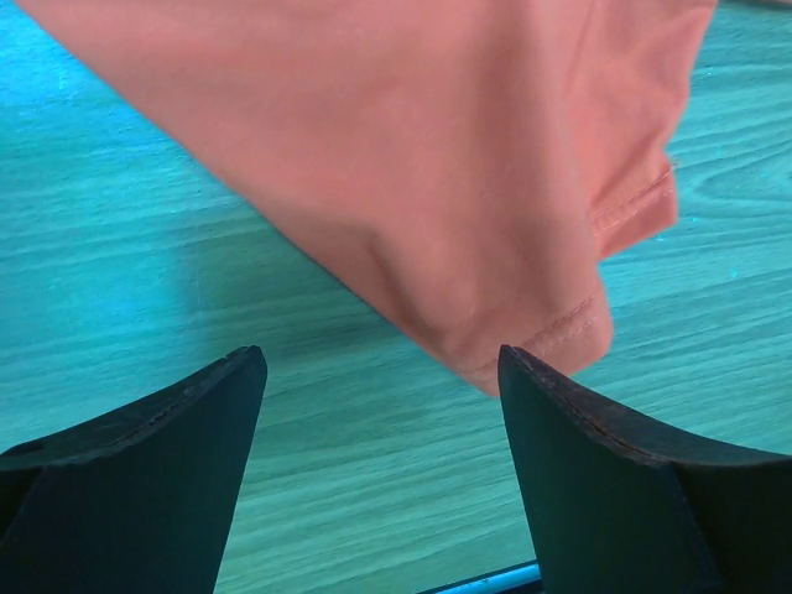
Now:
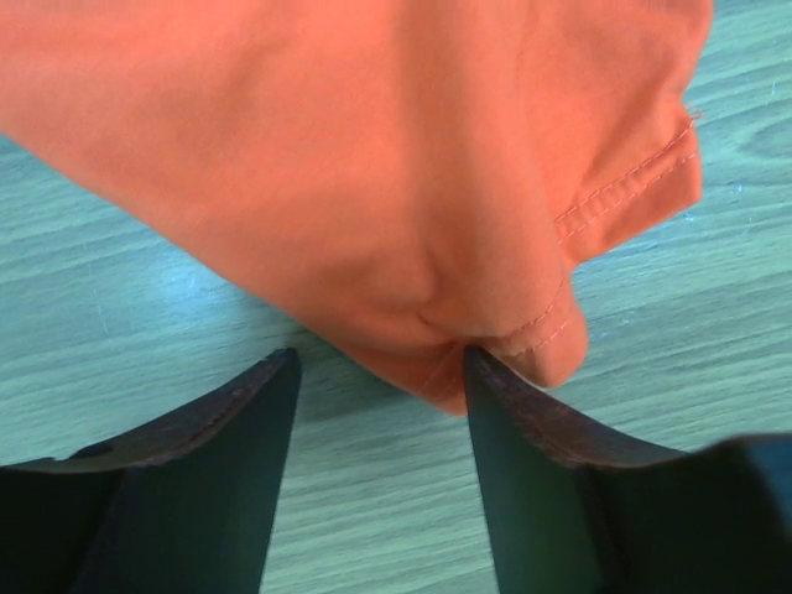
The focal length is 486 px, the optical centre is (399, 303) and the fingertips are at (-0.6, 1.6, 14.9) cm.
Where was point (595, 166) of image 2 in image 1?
[602, 193]
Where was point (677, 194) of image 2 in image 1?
[659, 219]
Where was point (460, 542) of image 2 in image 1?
[466, 510]
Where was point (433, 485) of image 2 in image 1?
[451, 456]
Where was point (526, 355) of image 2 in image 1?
[554, 347]
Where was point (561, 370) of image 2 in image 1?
[581, 361]
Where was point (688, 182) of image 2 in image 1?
[668, 210]
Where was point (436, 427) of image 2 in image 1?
[461, 403]
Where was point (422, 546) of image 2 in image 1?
[434, 514]
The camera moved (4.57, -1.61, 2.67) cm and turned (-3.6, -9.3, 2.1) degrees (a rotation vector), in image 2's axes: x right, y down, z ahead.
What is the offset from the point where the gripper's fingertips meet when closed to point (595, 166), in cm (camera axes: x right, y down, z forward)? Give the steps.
In image 1: (602, 193)
Lens distortion: small
Corrected for the turn = (602, 193) rotated by (3.6, 9.3, -2.1) degrees = (702, 139)
Parallax in x = 702 - 595 = 107 px
Pixels from centre = 702 - 399 = 303 px
Depth = (focal length × move right - pixels from centre × move ahead) / parallax = (486 × 4.57 - 303 × 2.67) / 107 = (2221.02 - 809.01) / 107 = 1412.01 / 107 = 13.2 cm
Right of the camera = (x - centre x) × depth / focal length = (595 - 399) × 13.2 / 486 = 5.3 cm
Down from the camera = (y - centre y) × depth / focal length = (166 - 303) × 13.2 / 486 = -3.7 cm
From the fingertips = (right, down, depth) - fingertips = (5.3, -3.7, 13.2) - (-0.6, 1.6, 14.9) = (5.9, -5.3, -1.7) cm
Between the fingers? no
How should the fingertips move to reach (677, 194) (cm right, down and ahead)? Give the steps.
In image 1: (659, 219)
Lens distortion: small
Corrected for the turn = (659, 219) rotated by (3.6, 9.3, -2.1) degrees = (772, 164)
Parallax in x = 772 - 677 = 95 px
Pixels from centre = 772 - 399 = 373 px
Depth = (focal length × move right - pixels from centre × move ahead) / parallax = (486 × 4.57 - 373 × 2.67) / 95 = (2221.02 - 995.91) / 95 = 1225.11 / 95 = 12.9 cm
Right of the camera = (x - centre x) × depth / focal length = (677 - 399) × 12.9 / 486 = 7.4 cm
Down from the camera = (y - centre y) × depth / focal length = (194 - 303) × 12.9 / 486 = -2.9 cm
From the fingertips = (right, down, depth) - fingertips = (7.4, -2.9, 12.9) - (-0.6, 1.6, 14.9) = (8.0, -4.5, -2.0) cm
Between the fingers? no
